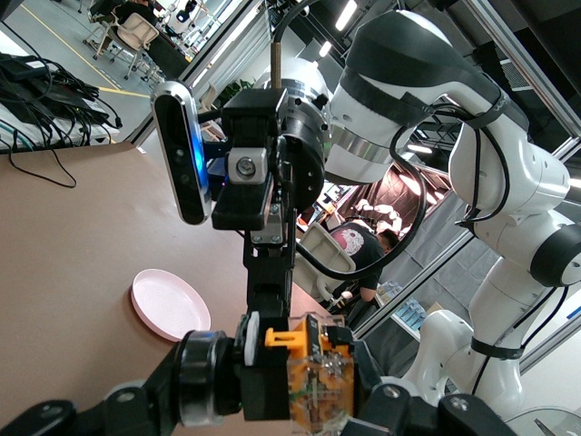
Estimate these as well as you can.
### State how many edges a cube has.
Twelve edges

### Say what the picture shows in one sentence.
It shows a robot arm and camera-mounted hardware over a brown table holding a pink plate, in an indoor workspace.

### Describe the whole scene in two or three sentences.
A tilted view shows a white and black robot arm beside a brown table, with cameras and a black mounting assembly with an orange and clear part in the foreground. A pink plate lies on the table, and a bundle of black cables sits near the upper left. Behind the table are chairs, bright ceiling lights and a person in a dark shirt.

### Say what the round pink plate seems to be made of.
It seems to be made of plastic.

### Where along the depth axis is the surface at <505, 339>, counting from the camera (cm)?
It's 62.8 centimeters away.

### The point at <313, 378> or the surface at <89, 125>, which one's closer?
The point at <313, 378> is closer.

